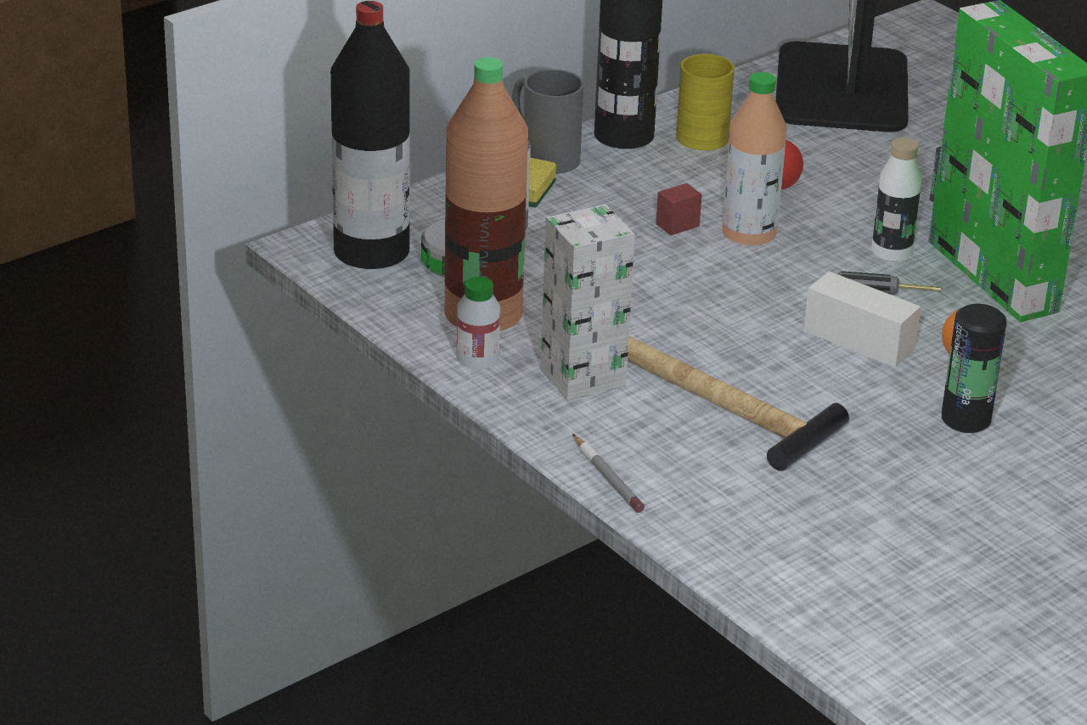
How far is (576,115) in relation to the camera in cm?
310.2

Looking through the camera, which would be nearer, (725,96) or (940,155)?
(940,155)

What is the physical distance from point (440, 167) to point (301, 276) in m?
0.429

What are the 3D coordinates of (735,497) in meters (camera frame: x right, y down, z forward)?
(0.195, 0.137, 2.599)

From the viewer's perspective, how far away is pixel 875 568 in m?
2.509

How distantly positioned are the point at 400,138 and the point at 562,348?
334mm

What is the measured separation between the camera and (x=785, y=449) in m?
2.626

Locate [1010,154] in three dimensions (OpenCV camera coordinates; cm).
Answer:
(51.7, -22.9, 282.7)

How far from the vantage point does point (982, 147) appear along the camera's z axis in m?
2.874

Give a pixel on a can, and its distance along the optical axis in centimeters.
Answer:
[973,368], 265.3 centimeters

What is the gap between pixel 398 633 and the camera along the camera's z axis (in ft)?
12.061

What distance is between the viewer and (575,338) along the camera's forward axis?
8.816ft

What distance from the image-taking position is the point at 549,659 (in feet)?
11.943

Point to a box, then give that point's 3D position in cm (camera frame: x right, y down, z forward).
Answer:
(1010, 160), at (51.7, -22.4, 282.9)

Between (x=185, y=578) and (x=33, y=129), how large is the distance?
100.0 cm

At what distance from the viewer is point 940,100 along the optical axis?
10.900 feet

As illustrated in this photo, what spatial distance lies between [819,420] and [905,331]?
0.615ft

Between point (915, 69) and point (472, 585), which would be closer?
point (915, 69)

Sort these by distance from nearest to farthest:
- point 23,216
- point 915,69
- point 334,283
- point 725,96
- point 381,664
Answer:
point 334,283 < point 725,96 < point 915,69 < point 381,664 < point 23,216
